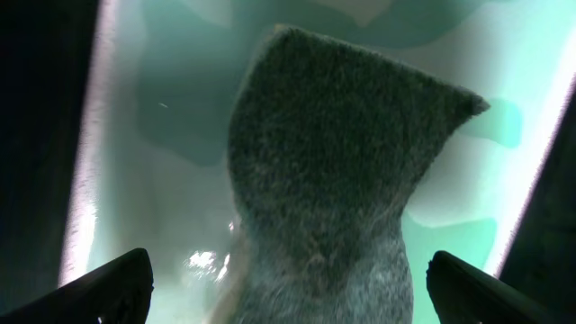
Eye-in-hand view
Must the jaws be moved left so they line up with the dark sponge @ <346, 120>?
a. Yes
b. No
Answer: b
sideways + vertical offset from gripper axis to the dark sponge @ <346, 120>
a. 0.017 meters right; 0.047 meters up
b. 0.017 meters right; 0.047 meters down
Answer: a
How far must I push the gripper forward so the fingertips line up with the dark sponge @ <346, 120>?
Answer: 0.008 meters
